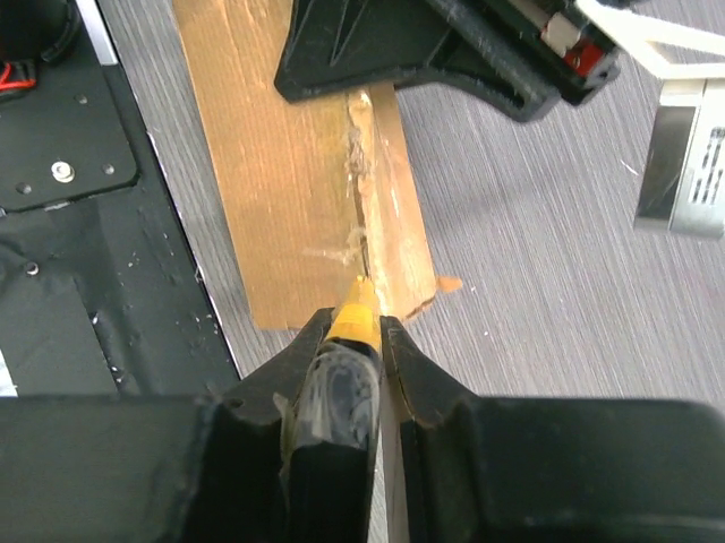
**Quick one: depth of the point at (448, 215) (m)? Roughly is fine.**
0.32 m from the camera.

**Between the point at (287, 160) and the point at (349, 517), how far is it (m)? Roughly is fine.**
roughly 0.17 m

**Please identify which of the point at (349, 517) and the point at (385, 39) is nearest the camera.**
That would be the point at (349, 517).

**Is the point at (287, 160) at less than 0.33 m from the camera? (yes/no)**
yes

